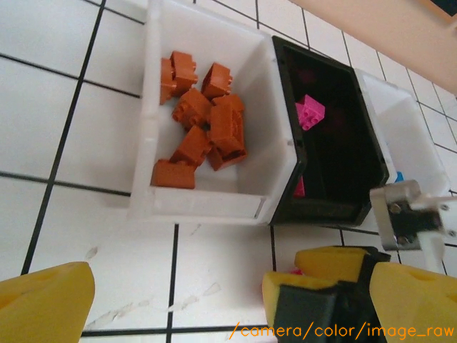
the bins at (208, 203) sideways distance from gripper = 0.7 inches to the left
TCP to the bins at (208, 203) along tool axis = 4.6 inches
